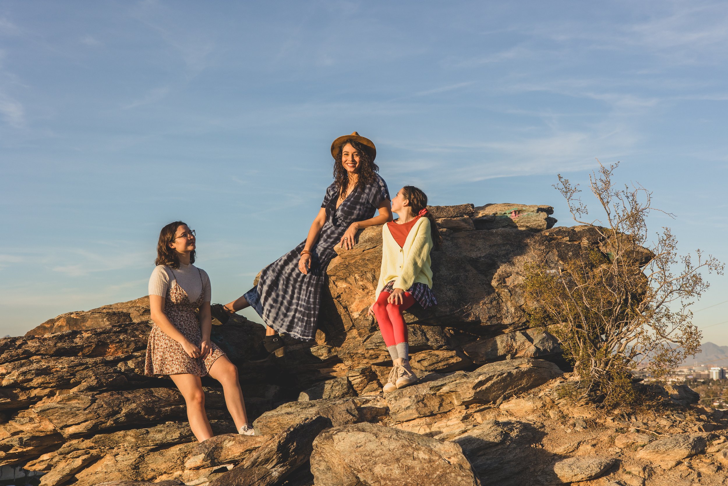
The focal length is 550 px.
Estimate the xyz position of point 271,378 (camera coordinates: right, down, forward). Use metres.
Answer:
(-1.66, 2.43, 9.92)

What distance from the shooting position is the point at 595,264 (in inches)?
385

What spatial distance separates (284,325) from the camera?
9.57 m

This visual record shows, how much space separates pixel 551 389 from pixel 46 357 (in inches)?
303

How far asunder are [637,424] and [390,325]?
12.3ft

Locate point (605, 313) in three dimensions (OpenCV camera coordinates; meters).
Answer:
(3.92, 1.14, 8.91)

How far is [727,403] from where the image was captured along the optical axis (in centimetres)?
1222

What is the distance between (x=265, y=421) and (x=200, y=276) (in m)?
2.38

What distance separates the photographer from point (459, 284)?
9.55 m

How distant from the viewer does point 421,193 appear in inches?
362

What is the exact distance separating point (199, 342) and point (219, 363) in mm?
543

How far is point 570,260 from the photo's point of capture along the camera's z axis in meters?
9.54

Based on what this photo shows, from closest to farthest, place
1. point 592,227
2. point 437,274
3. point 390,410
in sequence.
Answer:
point 390,410
point 437,274
point 592,227

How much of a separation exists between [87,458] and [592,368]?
7.58m

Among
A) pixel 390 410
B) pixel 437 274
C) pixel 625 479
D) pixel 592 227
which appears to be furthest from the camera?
pixel 592 227

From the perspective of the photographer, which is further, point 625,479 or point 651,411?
point 651,411

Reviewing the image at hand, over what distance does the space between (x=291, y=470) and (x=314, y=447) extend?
0.40 meters

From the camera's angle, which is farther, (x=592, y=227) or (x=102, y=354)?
(x=592, y=227)

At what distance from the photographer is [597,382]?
26.9 feet

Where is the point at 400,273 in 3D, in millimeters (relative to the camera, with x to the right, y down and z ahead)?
(556, 473, 8438)

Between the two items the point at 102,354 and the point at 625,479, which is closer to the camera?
the point at 625,479

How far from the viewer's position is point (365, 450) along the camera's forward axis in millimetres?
6164

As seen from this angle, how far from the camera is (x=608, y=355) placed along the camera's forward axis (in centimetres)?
833
